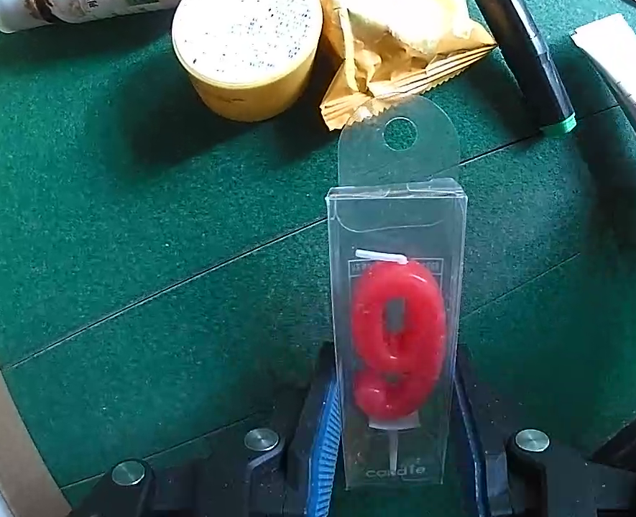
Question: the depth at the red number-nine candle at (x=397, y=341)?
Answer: 93 millimeters

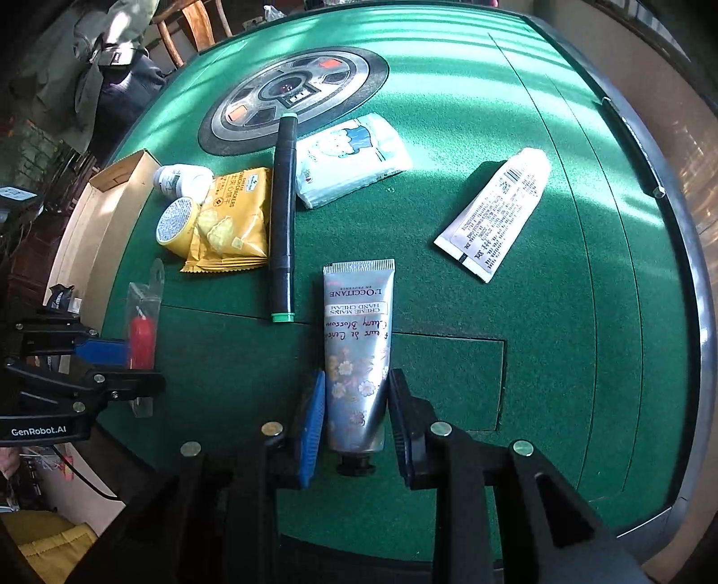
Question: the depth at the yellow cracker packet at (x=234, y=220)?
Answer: 144 millimeters

